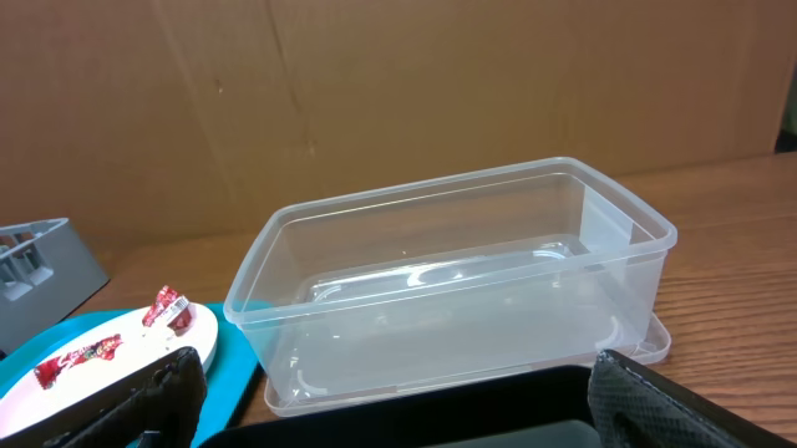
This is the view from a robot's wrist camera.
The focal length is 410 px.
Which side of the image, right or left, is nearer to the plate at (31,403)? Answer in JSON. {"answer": "left"}
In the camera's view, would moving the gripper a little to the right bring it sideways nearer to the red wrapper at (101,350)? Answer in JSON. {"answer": "no"}
